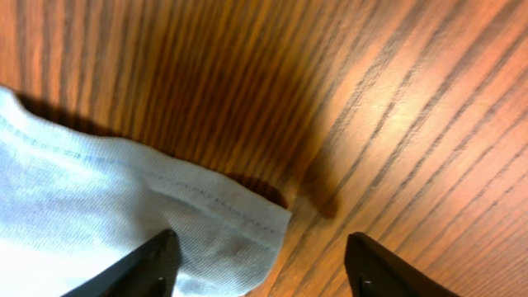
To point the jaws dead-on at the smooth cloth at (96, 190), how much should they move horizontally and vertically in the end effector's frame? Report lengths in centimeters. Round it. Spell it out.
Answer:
left: five centimetres and up: two centimetres
